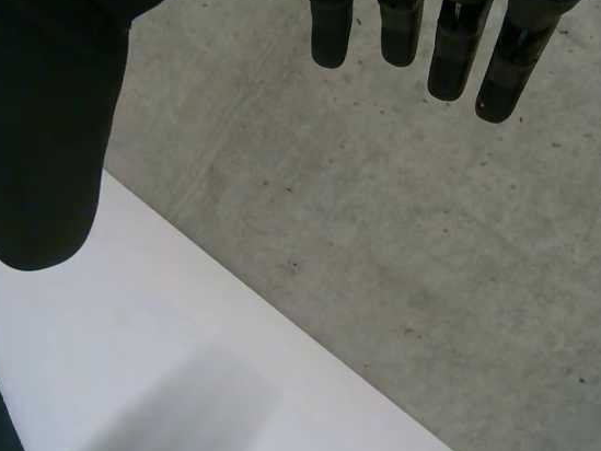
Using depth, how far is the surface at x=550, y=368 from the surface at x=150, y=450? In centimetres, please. Around 54.7cm.
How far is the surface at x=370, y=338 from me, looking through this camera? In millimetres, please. Around 673mm.
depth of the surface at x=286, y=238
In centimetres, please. Around 68.1cm.
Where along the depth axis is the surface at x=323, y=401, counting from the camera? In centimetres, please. Around 56.9cm.
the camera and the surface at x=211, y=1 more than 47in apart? No.
